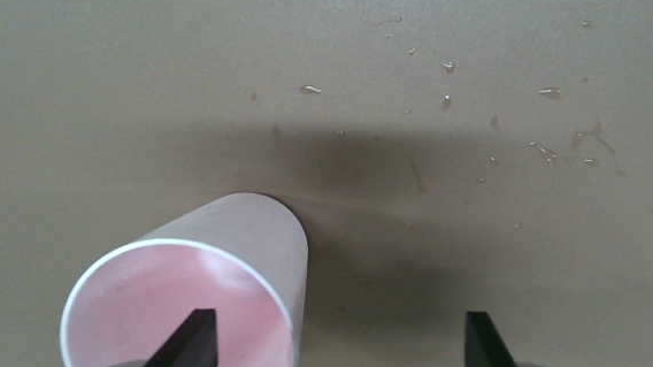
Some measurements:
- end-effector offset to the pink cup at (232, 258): Left: 0.033 m, up: 0.032 m, back: 0.022 m.
